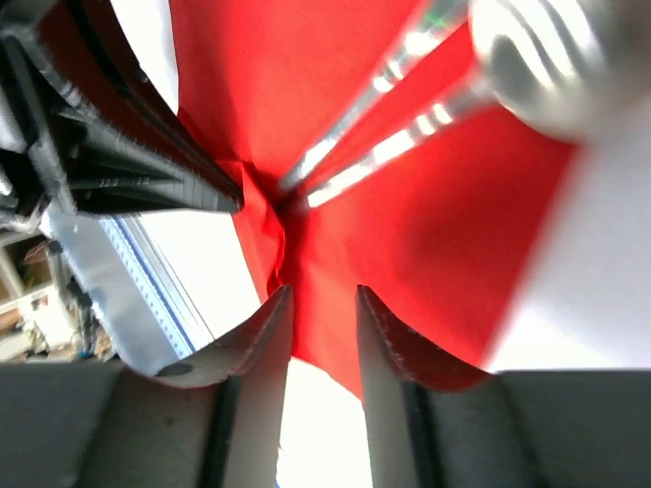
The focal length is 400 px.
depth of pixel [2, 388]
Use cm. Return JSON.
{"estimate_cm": 3}
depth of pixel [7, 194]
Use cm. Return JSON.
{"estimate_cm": 17}
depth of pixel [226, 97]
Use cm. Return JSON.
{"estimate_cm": 20}
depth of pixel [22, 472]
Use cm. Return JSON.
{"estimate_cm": 3}
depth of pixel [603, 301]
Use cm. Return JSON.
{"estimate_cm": 11}
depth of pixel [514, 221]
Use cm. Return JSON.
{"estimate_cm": 12}
